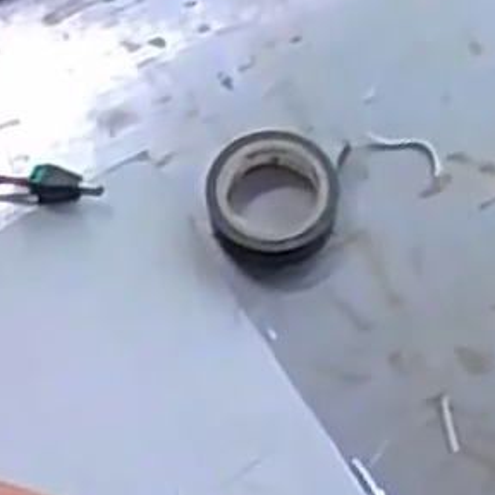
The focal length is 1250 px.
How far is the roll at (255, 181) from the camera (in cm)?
54.6
